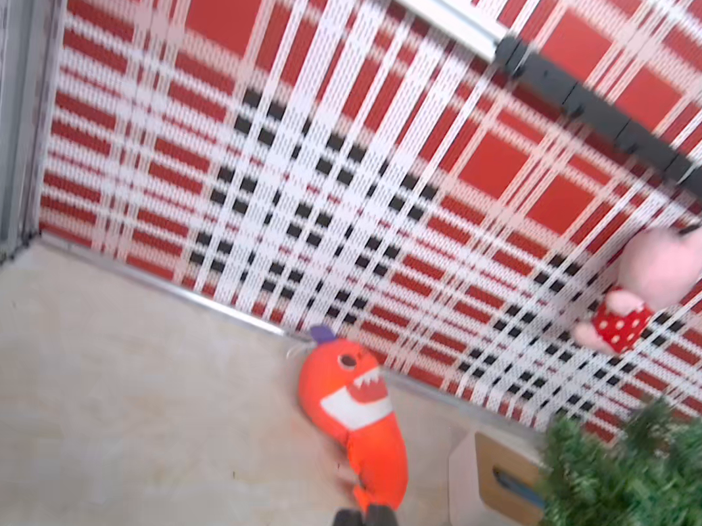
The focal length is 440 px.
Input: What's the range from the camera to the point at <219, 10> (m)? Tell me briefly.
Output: Roughly 0.493 m.
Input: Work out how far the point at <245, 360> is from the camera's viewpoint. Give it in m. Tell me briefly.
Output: Its depth is about 0.588 m.
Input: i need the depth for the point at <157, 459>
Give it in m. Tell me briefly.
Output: Close to 0.436 m.
